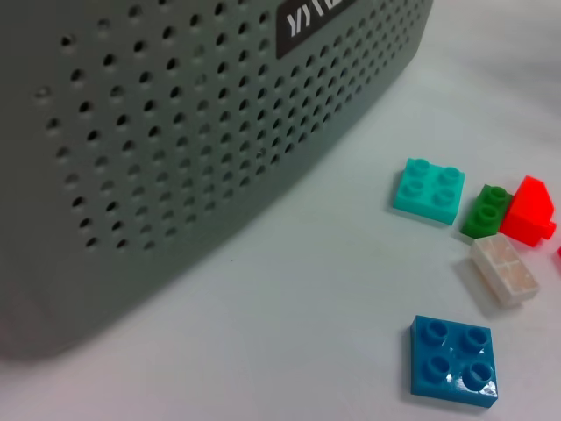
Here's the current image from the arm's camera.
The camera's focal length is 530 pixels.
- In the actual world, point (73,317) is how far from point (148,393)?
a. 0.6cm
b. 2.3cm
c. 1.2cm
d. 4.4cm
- d
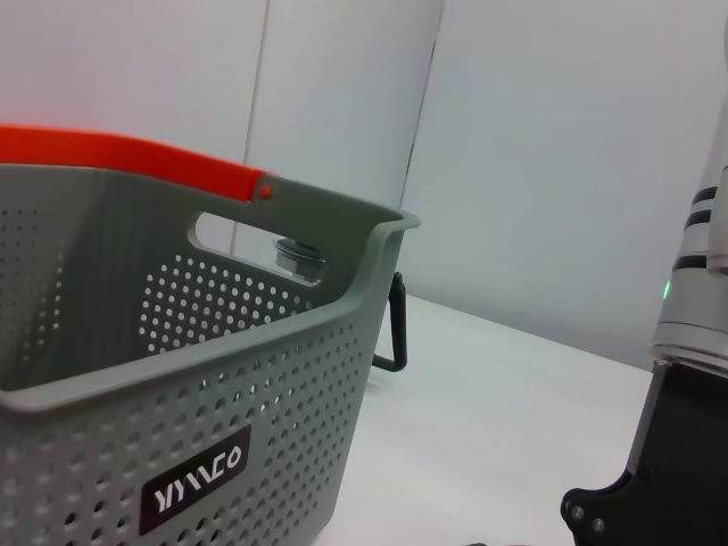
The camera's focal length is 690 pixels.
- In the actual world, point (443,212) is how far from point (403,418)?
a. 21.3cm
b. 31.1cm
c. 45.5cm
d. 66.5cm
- c
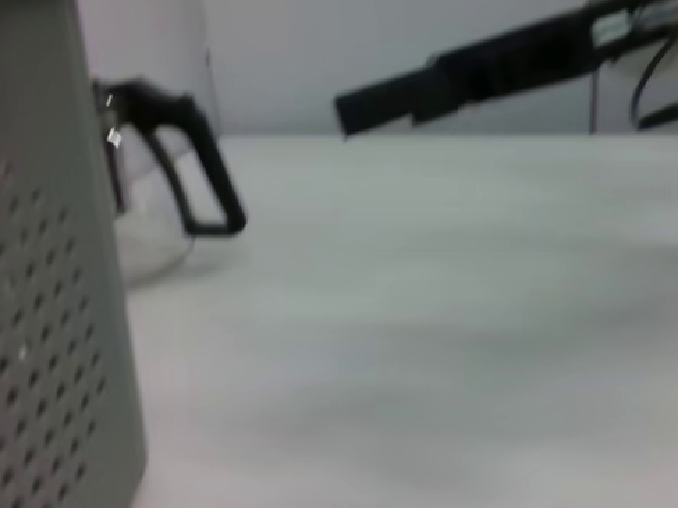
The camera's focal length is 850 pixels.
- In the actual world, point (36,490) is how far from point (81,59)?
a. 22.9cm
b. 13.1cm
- b
